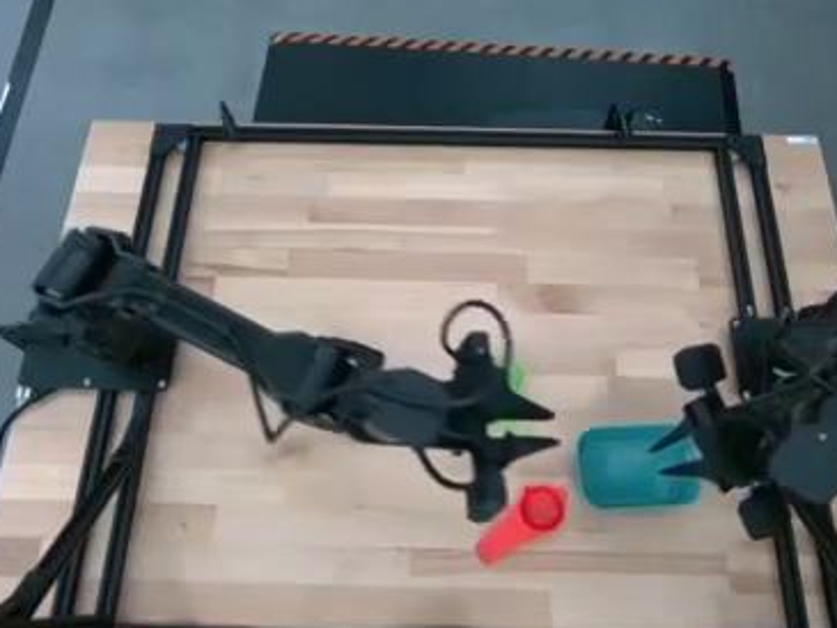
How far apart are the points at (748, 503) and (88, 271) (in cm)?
65.9
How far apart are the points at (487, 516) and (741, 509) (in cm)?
24.9
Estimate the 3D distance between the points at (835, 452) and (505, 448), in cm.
27.6
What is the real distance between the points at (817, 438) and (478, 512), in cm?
28.9
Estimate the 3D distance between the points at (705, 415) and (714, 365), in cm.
5.4
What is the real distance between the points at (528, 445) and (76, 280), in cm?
45.2
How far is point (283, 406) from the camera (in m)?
0.656
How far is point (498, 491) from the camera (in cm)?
64.7
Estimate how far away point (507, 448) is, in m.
0.679
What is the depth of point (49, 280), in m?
0.667
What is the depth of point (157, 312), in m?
0.639
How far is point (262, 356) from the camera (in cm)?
65.2
